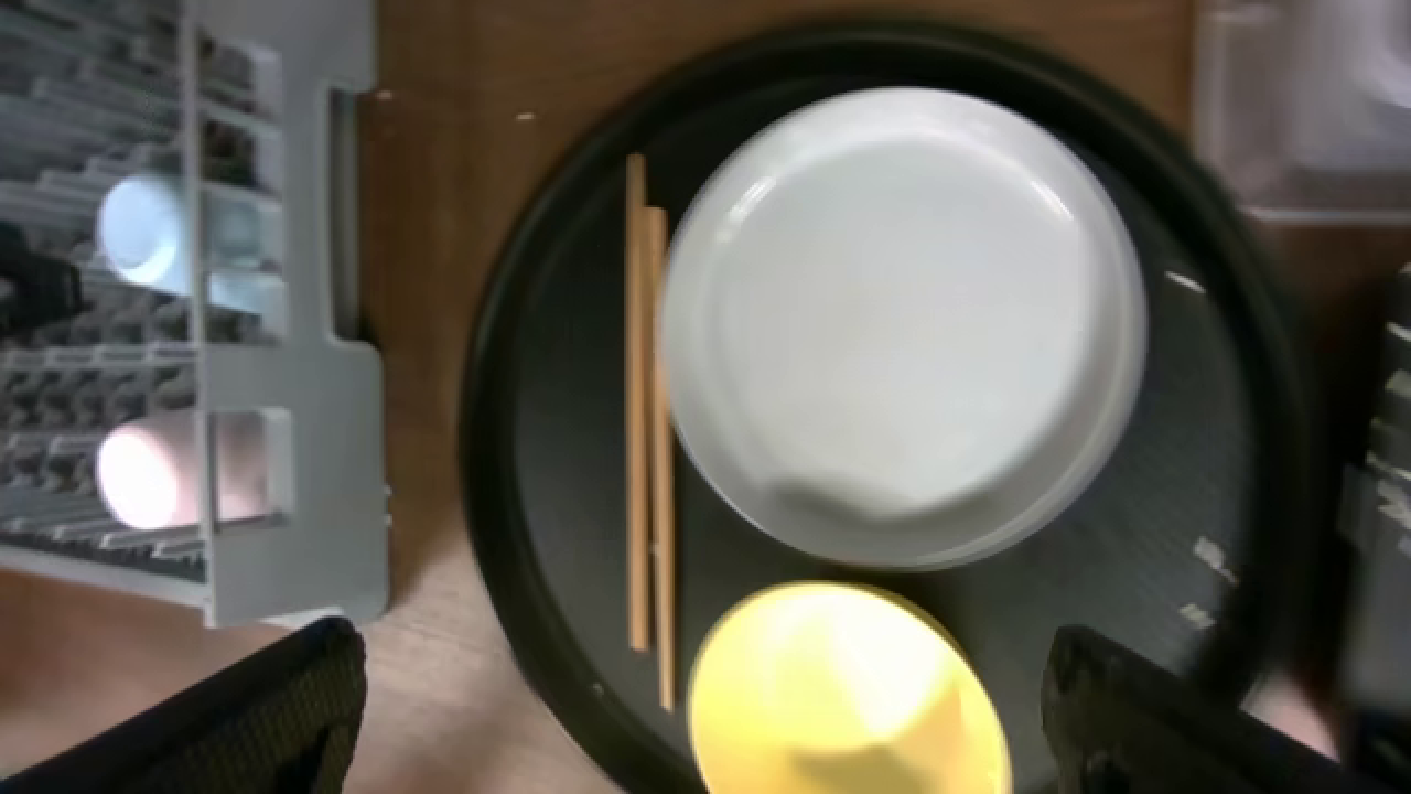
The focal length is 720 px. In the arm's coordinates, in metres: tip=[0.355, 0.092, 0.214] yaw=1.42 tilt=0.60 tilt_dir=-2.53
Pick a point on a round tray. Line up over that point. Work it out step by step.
Round tray: pixel (1169, 563)
Spot straight below the gripper: (928, 477)
Error right in the image ≈ 0.085 m
Error up in the image ≈ -0.027 m
Image right, in the arm's axes = (cos(yaw), sin(yaw)) = (cos(1.42), sin(1.42)) = (0.150, 0.989)
Image up, in the arm's axes = (-sin(yaw), cos(yaw)) = (-0.989, 0.150)
Move = error right × image right + error up × image up = 0.085 × (0.150, 0.989) + (-0.027) × (-0.989, 0.150) = (0.039, 0.080) m
New position = tip + move = (0.355, 0.092) + (0.039, 0.080) = (0.394, 0.172) m
Length of the move = √(0.039² + 0.080²) = 0.089 m
Lined up before moving (within 0.02 m)? 0.089 ≥ 0.02, so no
